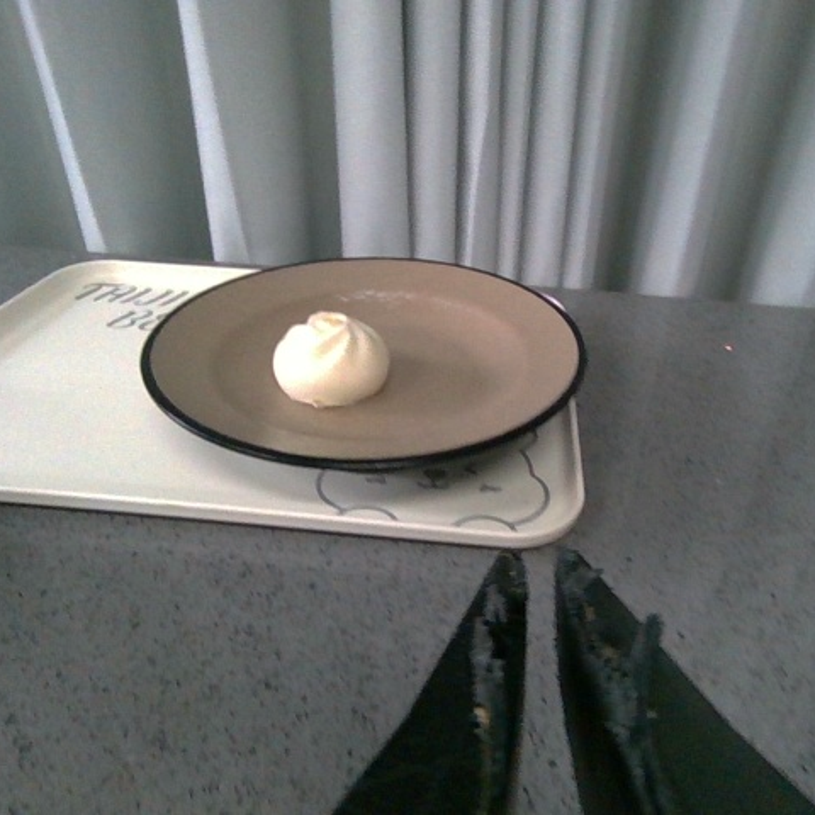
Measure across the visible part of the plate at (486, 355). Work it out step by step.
Actual size ≈ 21.8 cm
Edge pixels: (141, 364), (584, 364)
Size in the image = 584 − 141 = 443 px
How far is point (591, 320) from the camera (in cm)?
53.4
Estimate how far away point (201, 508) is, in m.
0.302
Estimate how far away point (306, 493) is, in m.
0.324
